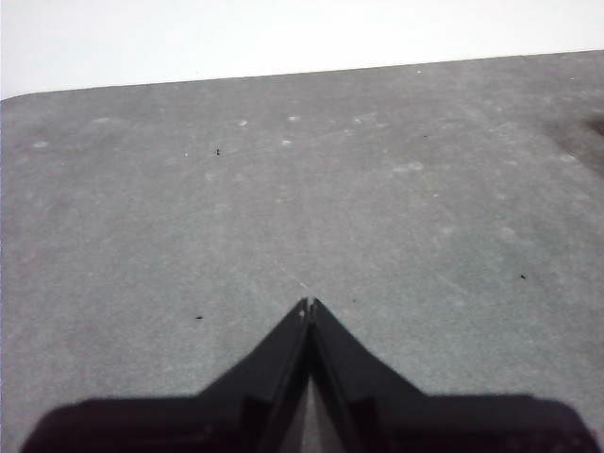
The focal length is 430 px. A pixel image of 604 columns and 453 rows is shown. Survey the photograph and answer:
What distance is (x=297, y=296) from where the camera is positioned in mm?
284

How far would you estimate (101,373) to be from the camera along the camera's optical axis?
24.0 centimetres

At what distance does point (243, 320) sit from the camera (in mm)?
268

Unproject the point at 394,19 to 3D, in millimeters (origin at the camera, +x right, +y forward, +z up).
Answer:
(138, 693, 335)

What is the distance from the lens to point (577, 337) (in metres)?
0.246

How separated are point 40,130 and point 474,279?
0.540 meters

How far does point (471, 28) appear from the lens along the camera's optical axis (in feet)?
2.358

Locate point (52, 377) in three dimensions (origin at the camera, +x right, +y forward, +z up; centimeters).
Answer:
(-14.2, 23.8, -8.4)

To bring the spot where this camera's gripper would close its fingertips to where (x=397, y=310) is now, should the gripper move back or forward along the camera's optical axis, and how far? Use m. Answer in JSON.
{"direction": "forward", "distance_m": 0.137}

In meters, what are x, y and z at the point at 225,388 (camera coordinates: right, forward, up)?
(-0.016, 0.081, -0.030)

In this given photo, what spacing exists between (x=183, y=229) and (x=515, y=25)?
67.9 centimetres

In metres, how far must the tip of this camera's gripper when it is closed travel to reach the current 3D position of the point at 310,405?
0.106

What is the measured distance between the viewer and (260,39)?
2.237 ft

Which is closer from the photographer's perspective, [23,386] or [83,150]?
[23,386]

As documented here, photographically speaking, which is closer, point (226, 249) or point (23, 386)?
point (23, 386)

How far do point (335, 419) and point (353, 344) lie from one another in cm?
1.8

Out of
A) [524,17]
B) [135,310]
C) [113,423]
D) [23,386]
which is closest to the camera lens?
[113,423]

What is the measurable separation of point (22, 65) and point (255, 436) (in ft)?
2.556

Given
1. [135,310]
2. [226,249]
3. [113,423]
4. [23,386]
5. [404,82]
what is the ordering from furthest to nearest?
1. [404,82]
2. [226,249]
3. [135,310]
4. [23,386]
5. [113,423]

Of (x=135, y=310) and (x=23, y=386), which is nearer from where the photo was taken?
(x=23, y=386)

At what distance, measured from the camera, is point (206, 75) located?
70.0cm

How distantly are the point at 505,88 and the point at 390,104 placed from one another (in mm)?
174

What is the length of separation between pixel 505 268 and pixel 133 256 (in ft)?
0.886

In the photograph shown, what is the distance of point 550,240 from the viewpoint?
1.053ft

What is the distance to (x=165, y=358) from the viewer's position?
9.72 inches

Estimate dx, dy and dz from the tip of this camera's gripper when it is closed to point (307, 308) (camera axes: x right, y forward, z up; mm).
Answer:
(0, -8, 3)

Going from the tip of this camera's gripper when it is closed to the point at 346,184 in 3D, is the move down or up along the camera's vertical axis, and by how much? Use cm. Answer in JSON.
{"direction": "up", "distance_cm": 6.7}
